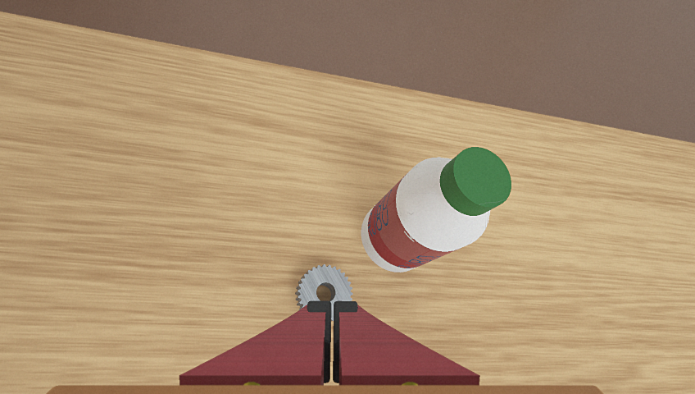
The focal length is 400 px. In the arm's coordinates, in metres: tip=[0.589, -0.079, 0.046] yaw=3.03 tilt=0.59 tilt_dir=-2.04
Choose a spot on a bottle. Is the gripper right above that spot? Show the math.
Bottle: at (435, 209)
Going straight down, the gripper lands at: (293, 330)
Gap right in the picture ≈ 0.053 m
Gap up in the picture ≈ 0.053 m
Picture right, in the arm's axes = (cos(yaw), sin(yaw)) = (cos(3.03), sin(3.03)) = (-0.994, 0.111)
Picture up, in the arm's axes = (-sin(yaw), cos(yaw)) = (-0.111, -0.994)
Move = gap right × picture right + gap up × picture up = 0.053 × (-0.994, 0.111) + 0.053 × (-0.111, -0.994) = (-0.059, -0.047) m
New position = tip + move = (0.589, -0.079) + (-0.059, -0.047) = (0.530, -0.126) m
Distance to move = √((-0.059)² + (-0.047)²) = 0.075 m
Lined up (within 0.02 m)? 0.075 ≥ 0.02, so no
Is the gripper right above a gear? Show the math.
Gear: at (326, 280)
Going straight down, the gripper lands at: (293, 330)
Gap right in the picture ≈ 0.017 m
Gap up in the picture ≈ 0.029 m
Picture right, in the arm's axes = (cos(yaw), sin(yaw)) = (cos(3.03), sin(3.03)) = (-0.994, 0.111)
Picture up, in the arm's axes = (-sin(yaw), cos(yaw)) = (-0.111, -0.994)
Move = gap right × picture right + gap up × picture up = 0.017 × (-0.994, 0.111) + 0.029 × (-0.111, -0.994) = (-0.020, -0.027) m
New position = tip + move = (0.589, -0.079) + (-0.020, -0.027) = (0.569, -0.106) m
Distance to move = √((-0.020)² + (-0.027)²) = 0.034 m
Lined up (within 0.02 m)? 0.034 ≥ 0.02, so no
